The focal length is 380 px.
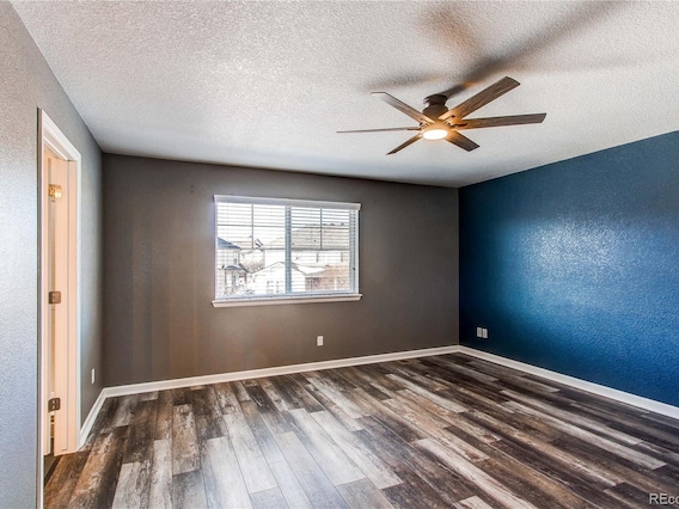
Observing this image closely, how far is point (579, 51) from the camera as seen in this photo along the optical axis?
2.01 m

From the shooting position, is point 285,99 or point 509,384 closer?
point 285,99

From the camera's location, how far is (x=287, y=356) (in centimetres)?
464

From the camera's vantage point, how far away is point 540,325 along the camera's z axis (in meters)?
4.49

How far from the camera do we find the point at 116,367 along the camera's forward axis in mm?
3944

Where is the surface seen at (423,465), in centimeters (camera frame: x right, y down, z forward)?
(57, 141, 254)

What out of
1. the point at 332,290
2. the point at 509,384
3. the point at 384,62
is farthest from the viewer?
the point at 332,290

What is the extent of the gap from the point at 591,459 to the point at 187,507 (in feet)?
8.57

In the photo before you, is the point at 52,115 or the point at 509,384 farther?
the point at 509,384

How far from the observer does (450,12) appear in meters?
1.69

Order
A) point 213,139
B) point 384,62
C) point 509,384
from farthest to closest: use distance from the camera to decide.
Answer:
point 509,384 > point 213,139 > point 384,62

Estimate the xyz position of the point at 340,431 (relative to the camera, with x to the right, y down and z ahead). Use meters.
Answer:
(0.01, 1.42, 3.04)

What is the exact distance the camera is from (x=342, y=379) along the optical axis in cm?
436

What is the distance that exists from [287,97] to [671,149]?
3355 mm

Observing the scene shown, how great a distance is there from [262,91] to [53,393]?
252 centimetres

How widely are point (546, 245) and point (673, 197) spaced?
4.25 feet

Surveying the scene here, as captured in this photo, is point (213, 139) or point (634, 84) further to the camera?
point (213, 139)

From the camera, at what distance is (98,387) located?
3.62 m

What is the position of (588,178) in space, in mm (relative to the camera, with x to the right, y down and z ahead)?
(2627, -800, 3974)

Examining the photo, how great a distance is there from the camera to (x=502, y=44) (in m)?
1.95

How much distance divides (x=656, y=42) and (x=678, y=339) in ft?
8.62

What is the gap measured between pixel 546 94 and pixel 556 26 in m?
0.83

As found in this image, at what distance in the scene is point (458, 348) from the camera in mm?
5708
